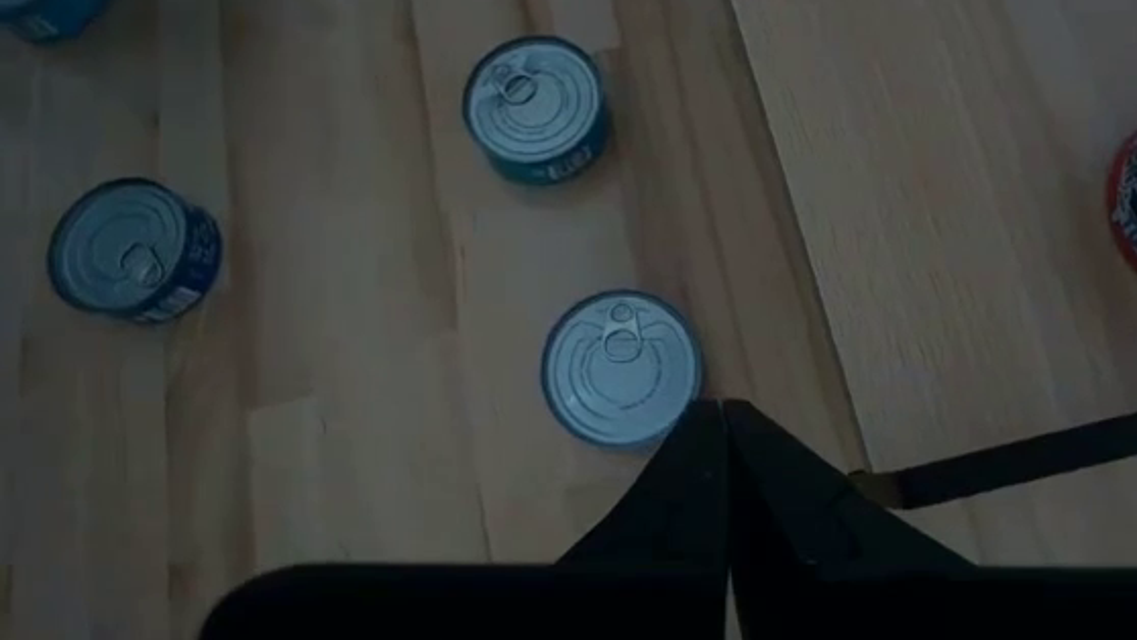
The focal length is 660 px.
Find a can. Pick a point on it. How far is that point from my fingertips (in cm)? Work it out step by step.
Where the fingertips would meet: pixel (718, 428), depth ≈ 10.9 cm
Can: pixel (133, 261), depth ≈ 38.5 cm
Ahead = object depth - fingertip depth = 38.5 - 10.9 = 27.6 cm
Right of the fingertips ≈ -31.8 cm
Down from the fingertips ≈ -5.1 cm
Straight-line distance = sqrt(ahead^2 + right^2 + down^2) = sqrt(27.6^2 + (-31.8)^2 + (-5.1)^2) = 42.4 cm
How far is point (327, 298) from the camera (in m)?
0.41
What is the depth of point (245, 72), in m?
0.45
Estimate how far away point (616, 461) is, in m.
0.37
